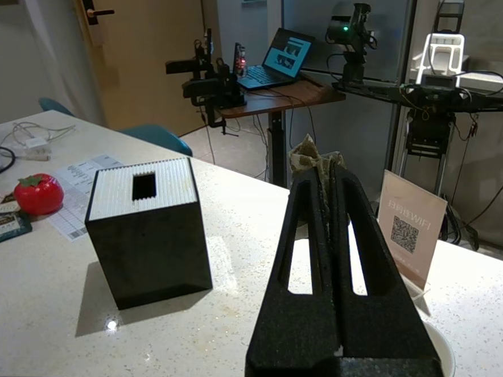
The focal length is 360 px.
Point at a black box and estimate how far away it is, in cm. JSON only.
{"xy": [143, 221], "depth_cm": 45.0}
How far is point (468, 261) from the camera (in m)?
0.575
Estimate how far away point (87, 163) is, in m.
0.884
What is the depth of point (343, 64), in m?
1.468
